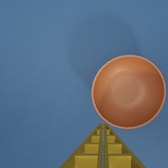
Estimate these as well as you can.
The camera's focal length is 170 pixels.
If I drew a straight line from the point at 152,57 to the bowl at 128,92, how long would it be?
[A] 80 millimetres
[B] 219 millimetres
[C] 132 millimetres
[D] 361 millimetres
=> A
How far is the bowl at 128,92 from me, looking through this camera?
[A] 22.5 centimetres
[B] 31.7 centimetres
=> B
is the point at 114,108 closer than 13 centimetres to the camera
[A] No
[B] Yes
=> A
